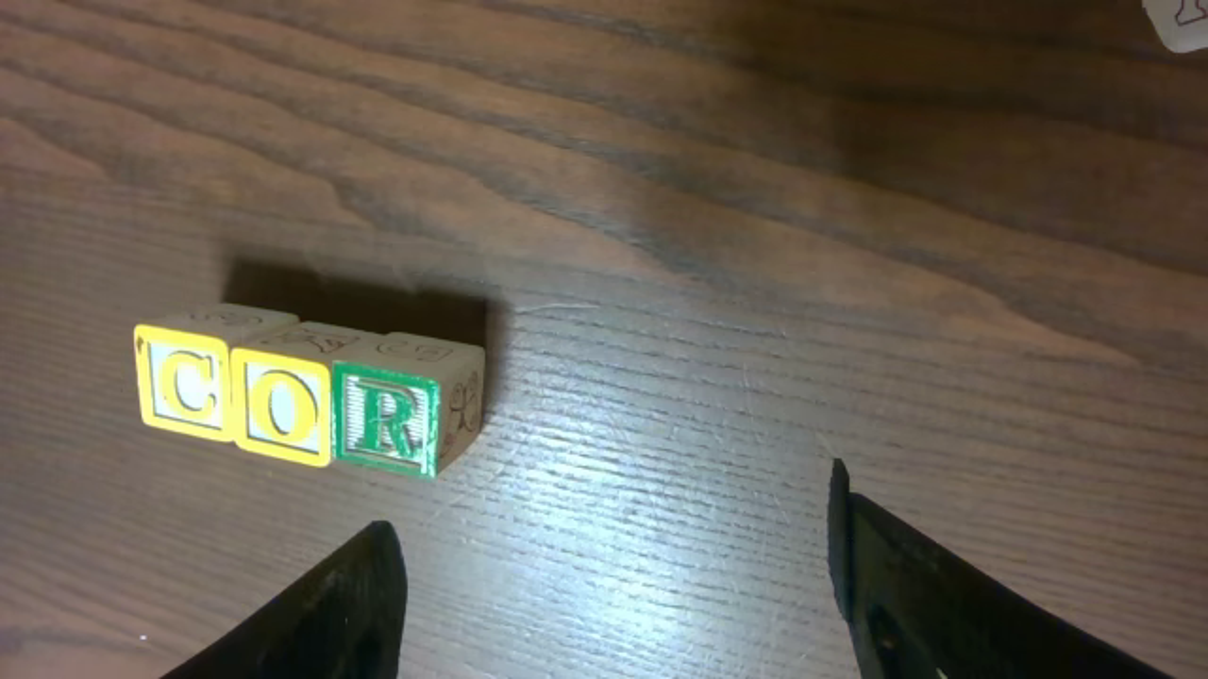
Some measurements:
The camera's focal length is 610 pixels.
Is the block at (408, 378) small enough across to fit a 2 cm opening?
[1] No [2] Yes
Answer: 1
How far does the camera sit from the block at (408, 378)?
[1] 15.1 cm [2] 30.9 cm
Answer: 1
